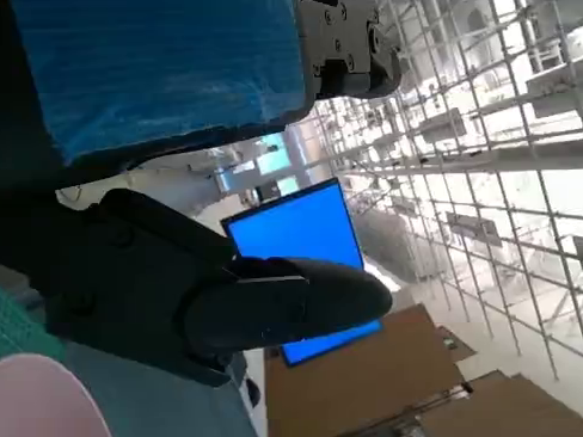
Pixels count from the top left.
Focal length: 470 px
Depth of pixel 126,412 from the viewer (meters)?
1.108

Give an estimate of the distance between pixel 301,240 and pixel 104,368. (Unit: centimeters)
61.1

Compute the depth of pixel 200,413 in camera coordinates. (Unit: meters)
1.103

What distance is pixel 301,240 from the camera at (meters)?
1.389

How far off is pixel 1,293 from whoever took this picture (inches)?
19.1

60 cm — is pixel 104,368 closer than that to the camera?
No.

